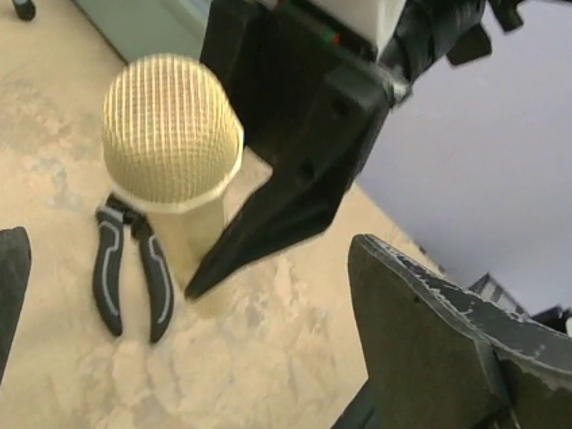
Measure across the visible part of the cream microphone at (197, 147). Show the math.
Real size: about 4.5 cm
Opposite edges: (122, 198), (239, 120)
Size in pixels = sqrt((239 - 122)^2 + (198 - 120)^2) = 141 px
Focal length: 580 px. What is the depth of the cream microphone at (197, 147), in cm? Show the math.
Depth = focal length * real size / size in pixels = 580 * 4.5 / 141 = 18.5 cm
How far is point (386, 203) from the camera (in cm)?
73.1
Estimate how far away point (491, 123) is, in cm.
63.7
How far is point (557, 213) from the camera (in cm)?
61.9
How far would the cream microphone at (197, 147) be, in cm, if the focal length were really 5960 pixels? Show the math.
Depth = focal length * real size / size in pixels = 5960 * 4.5 / 141 = 190.2 cm
